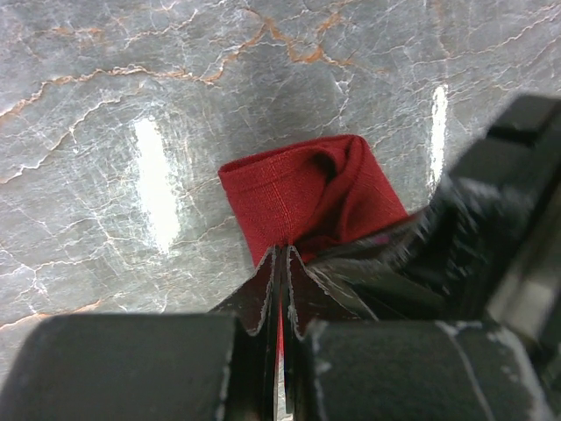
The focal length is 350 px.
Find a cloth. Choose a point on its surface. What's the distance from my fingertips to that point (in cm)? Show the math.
Where the fingertips would meet: at (281, 255), depth ≈ 14.9 cm
Cloth: at (316, 195), depth ≈ 15.7 cm
Ahead = object depth - fingertip depth = 15.7 - 14.9 = 0.8 cm
Right of the fingertips ≈ 1.6 cm
Down from the fingertips ≈ -2.6 cm
Total distance = √(ahead² + right² + down²) = √(0.8² + 1.6² + (-2.6)²) = 3.2 cm
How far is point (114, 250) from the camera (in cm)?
17.5
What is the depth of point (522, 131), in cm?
7.6
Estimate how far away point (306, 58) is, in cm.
16.3
